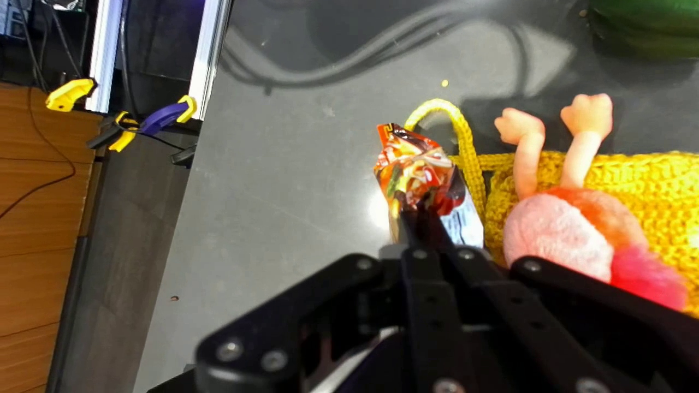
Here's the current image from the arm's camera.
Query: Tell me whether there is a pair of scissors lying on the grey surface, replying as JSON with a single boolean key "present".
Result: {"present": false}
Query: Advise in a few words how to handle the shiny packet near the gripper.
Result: Grip gently; avoid crushing it.
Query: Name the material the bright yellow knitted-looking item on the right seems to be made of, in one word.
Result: Yarn
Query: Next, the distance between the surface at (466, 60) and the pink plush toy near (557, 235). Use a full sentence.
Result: In the real scene, the surface at (466, 60) and the pink plush toy near (557, 235) are separated by 7.3 in, point to point.
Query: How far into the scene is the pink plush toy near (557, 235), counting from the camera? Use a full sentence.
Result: In this image, the depth of the pink plush toy near (557, 235) is roughly 9.1 in.
